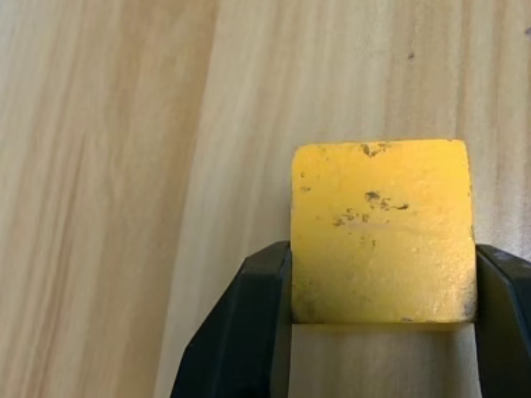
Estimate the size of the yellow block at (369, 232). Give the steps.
Real size ≈ 3.7 cm
Edge pixels: (291, 234), (471, 231)
Size in pixels = √((471 − 291)² + (234 − 231)²) = 180 px
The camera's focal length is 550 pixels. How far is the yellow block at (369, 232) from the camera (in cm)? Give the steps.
Depth = focal length × real size / size in pixels = 550 × 3.7 / 180 = 11.3 cm
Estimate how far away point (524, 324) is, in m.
0.089
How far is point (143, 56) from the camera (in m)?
0.185
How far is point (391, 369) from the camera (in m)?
0.146
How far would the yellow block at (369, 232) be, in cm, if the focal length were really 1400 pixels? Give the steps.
Depth = focal length × real size / size in pixels = 1400 × 3.7 / 180 = 28.8 cm
